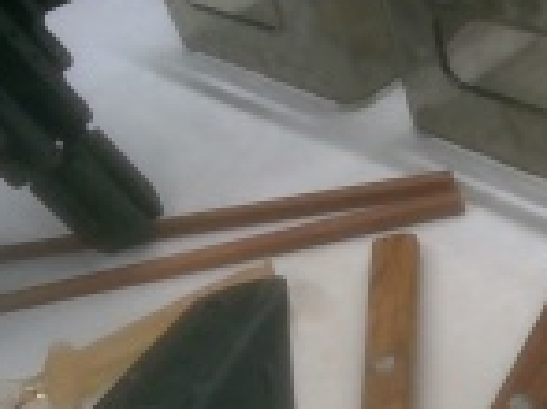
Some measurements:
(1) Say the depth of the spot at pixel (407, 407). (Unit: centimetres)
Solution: 21.1cm
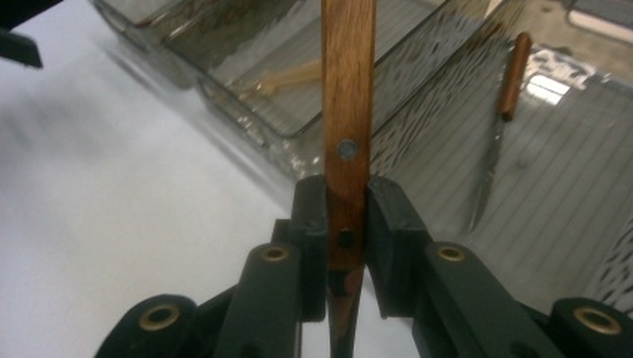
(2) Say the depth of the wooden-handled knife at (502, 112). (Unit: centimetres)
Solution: 27.2cm
